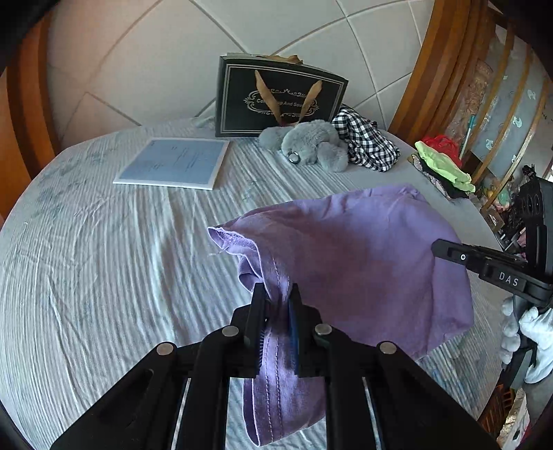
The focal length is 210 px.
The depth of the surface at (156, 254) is 0.232 metres.
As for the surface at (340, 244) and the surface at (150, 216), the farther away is the surface at (150, 216).
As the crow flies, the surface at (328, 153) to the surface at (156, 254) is 0.347 metres.
